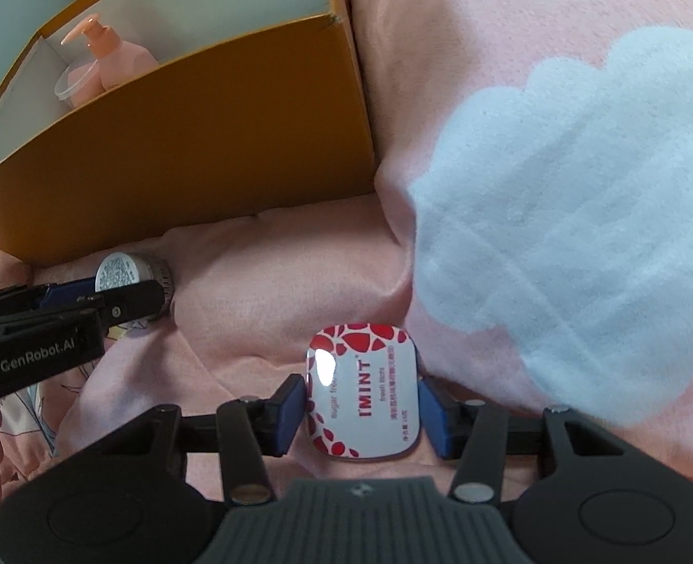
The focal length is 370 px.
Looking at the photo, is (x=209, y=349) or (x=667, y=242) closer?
(x=667, y=242)

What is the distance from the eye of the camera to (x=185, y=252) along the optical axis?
21.4 centimetres

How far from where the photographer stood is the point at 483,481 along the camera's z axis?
58 mm

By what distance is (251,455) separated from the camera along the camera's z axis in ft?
0.231

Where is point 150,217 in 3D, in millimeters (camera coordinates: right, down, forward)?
(-120, -40, 209)

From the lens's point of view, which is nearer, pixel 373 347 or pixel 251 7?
pixel 373 347

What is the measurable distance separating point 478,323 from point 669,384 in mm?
73

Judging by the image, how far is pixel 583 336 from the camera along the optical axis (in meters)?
0.105

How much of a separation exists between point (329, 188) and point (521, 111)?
0.119 m

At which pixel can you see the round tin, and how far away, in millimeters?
(120, 272), 188 millimeters

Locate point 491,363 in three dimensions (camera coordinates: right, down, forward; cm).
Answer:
(5.4, 3.0, 13.2)

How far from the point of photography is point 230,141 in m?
0.159

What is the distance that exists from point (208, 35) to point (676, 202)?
38.2 centimetres

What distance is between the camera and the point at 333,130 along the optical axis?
16.0cm

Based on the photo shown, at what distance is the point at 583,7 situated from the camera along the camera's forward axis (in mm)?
85

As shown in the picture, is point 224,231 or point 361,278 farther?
point 224,231

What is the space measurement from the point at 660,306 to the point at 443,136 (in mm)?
91

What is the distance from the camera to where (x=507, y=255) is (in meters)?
0.116
